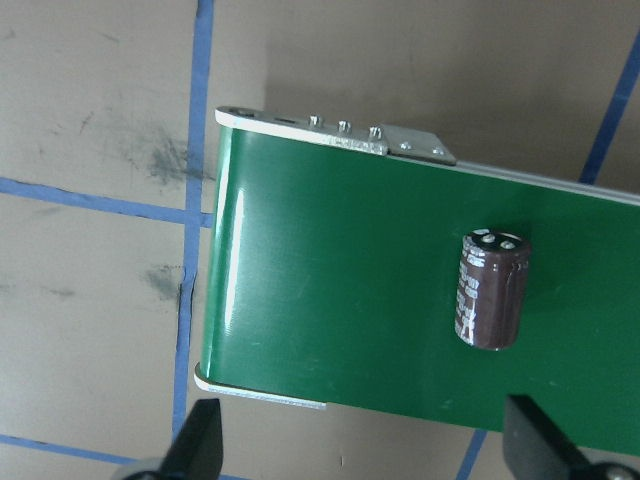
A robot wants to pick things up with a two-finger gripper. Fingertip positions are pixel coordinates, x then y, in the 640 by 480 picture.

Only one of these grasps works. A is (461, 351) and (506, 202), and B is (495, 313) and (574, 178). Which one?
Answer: A

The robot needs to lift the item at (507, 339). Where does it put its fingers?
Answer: [[436, 282], [536, 284]]

